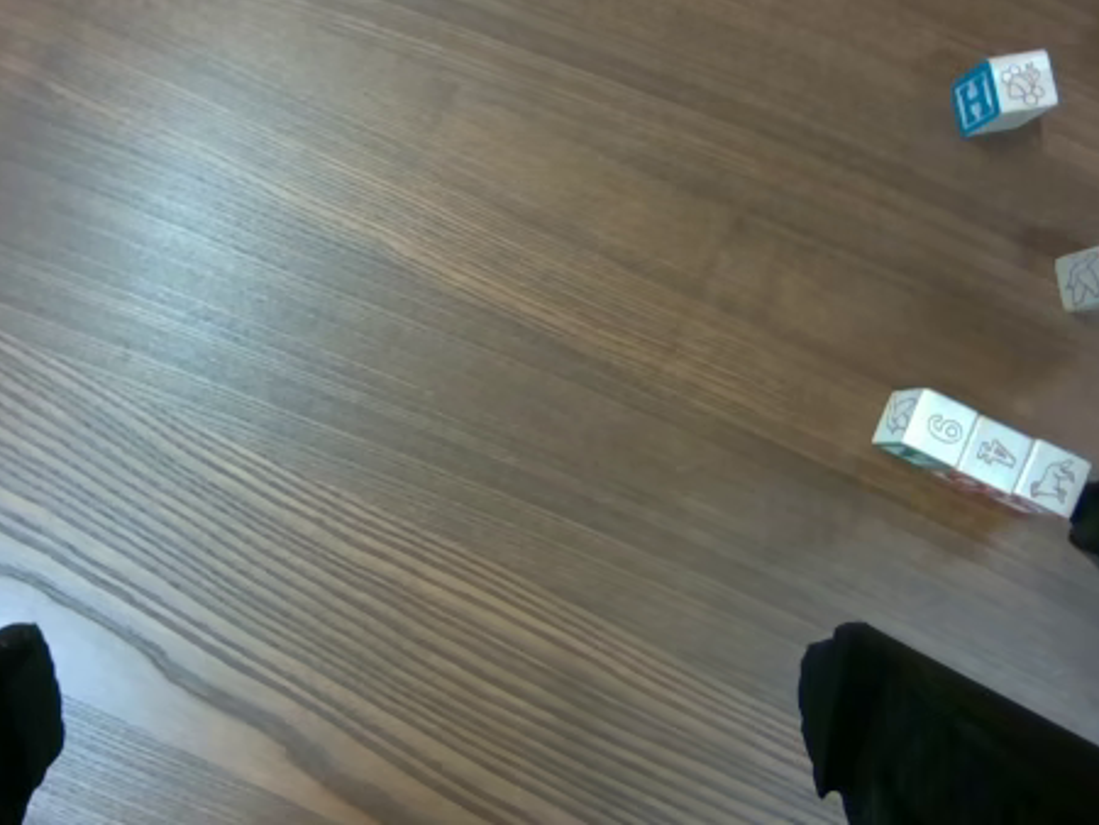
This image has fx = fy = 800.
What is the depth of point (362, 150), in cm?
42.4
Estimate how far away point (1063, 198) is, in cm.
42.7
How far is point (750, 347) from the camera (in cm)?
41.8
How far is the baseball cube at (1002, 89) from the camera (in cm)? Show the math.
Actual size: about 3.7 cm
Edge pixels: (996, 57), (1010, 128)
Size in the image = sqrt((1010 - 996)^2 + (128 - 57)^2) = 72 px
Distance = focal length * actual size / size in the image = 800 * 3.7 / 72 = 41.1 cm
